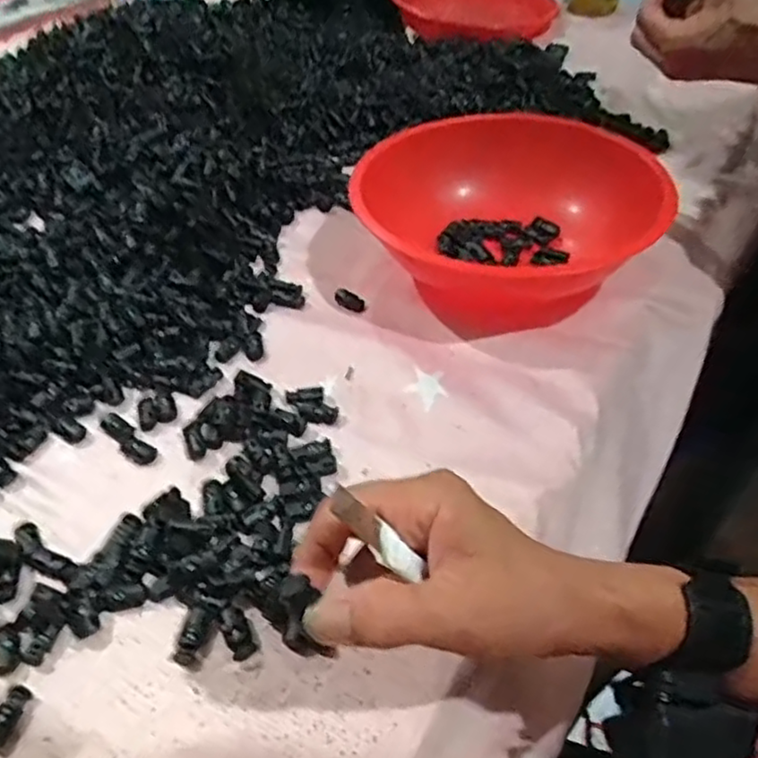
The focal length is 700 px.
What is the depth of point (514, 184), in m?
0.54
